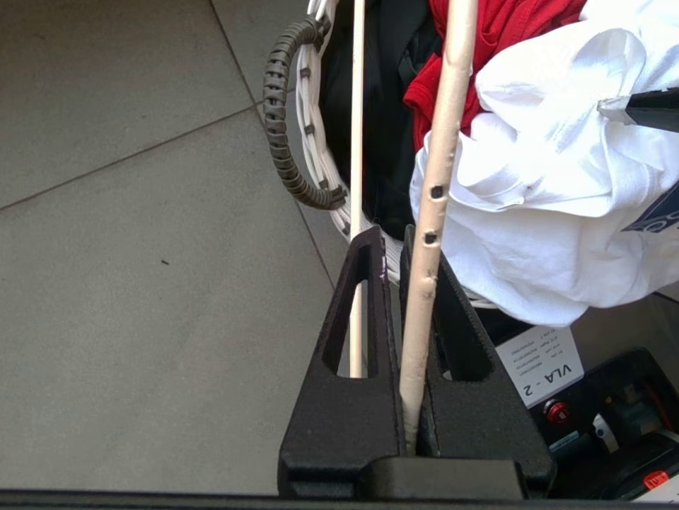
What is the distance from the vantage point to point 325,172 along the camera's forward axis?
33.6 centimetres

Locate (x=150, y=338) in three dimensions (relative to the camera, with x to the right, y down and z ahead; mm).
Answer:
(-272, 121, 672)

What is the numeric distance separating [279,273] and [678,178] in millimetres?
511

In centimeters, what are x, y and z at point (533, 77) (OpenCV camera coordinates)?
(11.6, -10.6, 27.3)

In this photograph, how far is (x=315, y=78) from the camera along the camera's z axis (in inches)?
12.56

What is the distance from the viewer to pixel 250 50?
622mm

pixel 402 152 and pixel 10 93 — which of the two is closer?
pixel 402 152

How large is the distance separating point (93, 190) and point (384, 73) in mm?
454

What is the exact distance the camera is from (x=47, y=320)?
0.642m

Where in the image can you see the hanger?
(436,176)

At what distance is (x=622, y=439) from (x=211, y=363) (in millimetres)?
554

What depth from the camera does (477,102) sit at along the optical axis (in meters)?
0.311

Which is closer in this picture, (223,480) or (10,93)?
(10,93)

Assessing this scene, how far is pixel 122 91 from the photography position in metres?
0.603

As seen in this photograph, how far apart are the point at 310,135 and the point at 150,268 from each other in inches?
16.59

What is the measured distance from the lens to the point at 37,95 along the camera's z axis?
1.926ft

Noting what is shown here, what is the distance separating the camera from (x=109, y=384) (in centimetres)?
67.4

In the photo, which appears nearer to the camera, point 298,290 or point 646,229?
point 646,229
